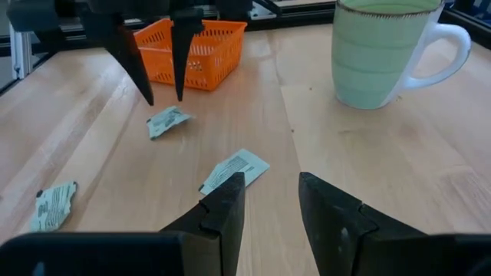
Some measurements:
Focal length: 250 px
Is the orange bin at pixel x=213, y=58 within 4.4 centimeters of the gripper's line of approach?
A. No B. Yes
A
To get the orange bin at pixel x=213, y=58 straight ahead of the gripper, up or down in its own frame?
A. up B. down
A
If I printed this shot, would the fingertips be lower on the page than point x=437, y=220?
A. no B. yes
A
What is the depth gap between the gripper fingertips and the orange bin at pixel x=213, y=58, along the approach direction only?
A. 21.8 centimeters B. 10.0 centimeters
A
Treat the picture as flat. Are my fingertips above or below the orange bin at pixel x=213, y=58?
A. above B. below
B
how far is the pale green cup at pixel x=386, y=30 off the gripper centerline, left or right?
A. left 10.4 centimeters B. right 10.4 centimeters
B
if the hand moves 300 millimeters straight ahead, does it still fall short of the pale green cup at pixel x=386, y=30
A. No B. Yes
A
